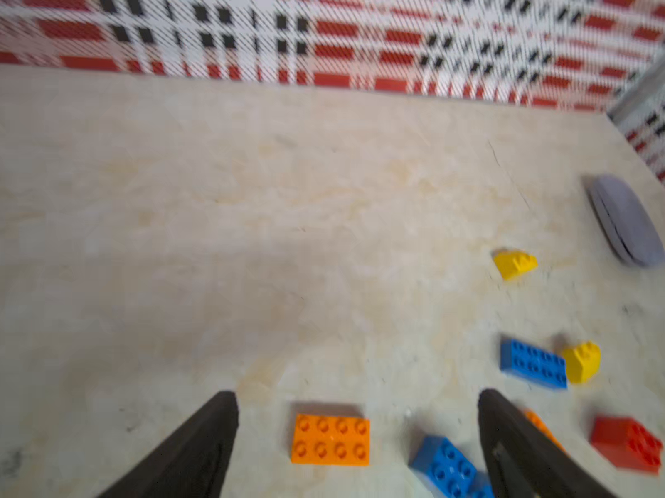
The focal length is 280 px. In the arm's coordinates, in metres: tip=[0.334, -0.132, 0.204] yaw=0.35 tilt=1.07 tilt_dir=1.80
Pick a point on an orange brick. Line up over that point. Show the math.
Orange brick: pixel (331, 440)
Spot straight below the gripper: (313, 428)
Offset right in the picture ~ 0.014 m
Offset up in the picture ~ -0.007 m
Picture right, in the arm's axes = (cos(yaw), sin(yaw)) = (cos(0.35), sin(0.35)) = (0.939, 0.343)
Picture up, in the arm's axes = (-sin(yaw), cos(yaw)) = (-0.343, 0.939)
Move = offset right * picture right + offset up * picture up = 0.014 * (0.939, 0.343) + (-0.007) * (-0.343, 0.939) = (0.016, -0.002) m
Target = tip + move = (0.334, -0.132) + (0.016, -0.002) = (0.350, -0.134) m
Distance to move = sqrt(0.016**2 + (-0.002)**2) = 0.016 m
Lined up already (within 0.02 m)? 0.016 < 0.02, so yes
